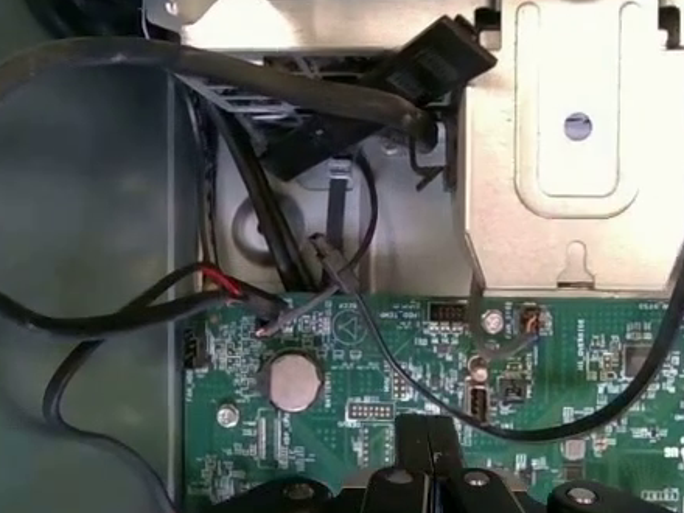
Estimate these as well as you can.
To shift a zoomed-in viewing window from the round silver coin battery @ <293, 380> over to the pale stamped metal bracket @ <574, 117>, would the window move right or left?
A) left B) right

B

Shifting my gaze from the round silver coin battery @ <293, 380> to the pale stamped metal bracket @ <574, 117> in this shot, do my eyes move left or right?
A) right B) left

A

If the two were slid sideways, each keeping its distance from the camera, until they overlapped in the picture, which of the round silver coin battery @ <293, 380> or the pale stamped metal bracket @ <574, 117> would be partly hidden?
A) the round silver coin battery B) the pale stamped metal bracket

A

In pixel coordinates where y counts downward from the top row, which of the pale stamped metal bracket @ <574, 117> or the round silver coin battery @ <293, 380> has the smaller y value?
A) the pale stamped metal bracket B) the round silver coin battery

A

